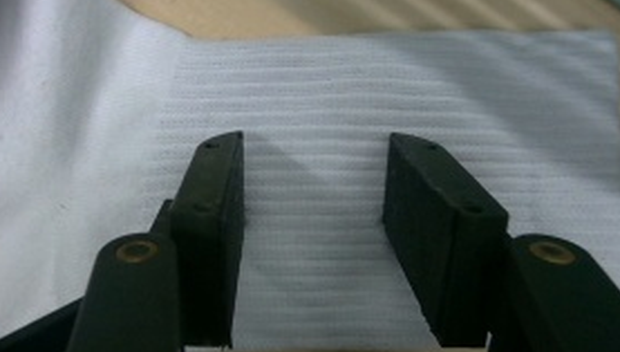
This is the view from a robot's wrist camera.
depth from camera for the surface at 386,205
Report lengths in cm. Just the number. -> 11.4
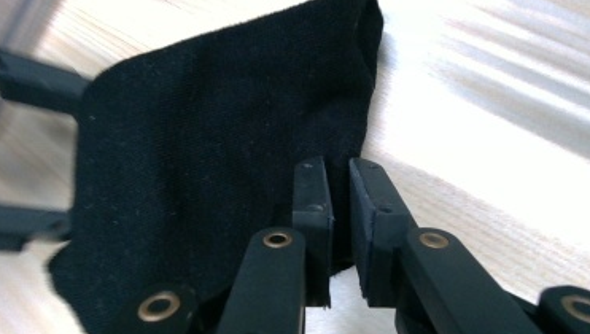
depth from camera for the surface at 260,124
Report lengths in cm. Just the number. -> 10.3
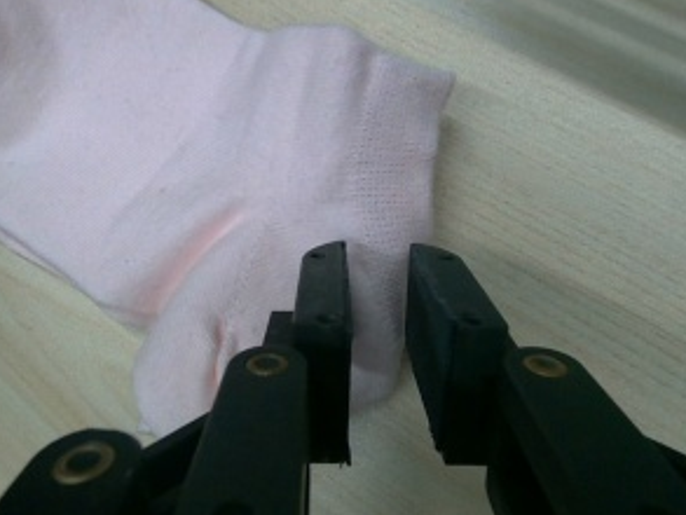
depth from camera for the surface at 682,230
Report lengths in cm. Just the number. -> 11.0
